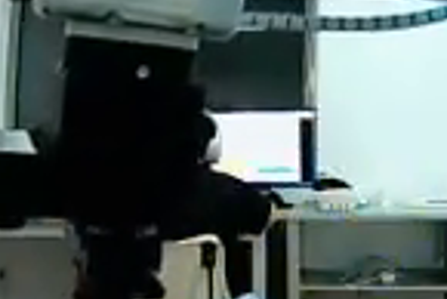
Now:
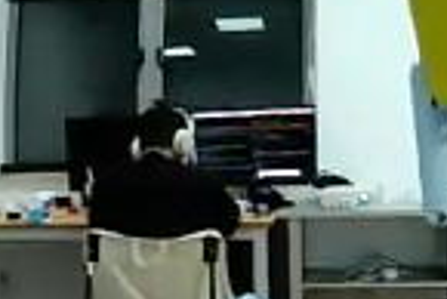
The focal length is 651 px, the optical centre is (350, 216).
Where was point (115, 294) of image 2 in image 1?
hidden
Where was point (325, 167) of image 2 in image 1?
[324, 170]
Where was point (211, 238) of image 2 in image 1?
[209, 243]
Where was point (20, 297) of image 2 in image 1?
[17, 295]
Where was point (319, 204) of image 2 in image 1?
[317, 207]
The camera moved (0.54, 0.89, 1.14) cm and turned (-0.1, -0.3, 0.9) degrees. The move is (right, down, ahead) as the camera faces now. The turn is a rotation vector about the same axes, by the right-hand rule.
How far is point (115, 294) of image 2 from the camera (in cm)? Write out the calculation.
Same point in image 1: hidden, so can't triangulate
Depth ≈ 178.0 cm
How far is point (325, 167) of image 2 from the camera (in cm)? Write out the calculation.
Same point in image 1: (324, 170)
Lens distortion: small
With the camera's turn undone = (324, 170) rotated by (0.1, 0.3, -0.9) degrees = (327, 169)
Shift in x = 327 − 325 = 2 px, too small to triangulate
Depth ≈ 286.8 cm
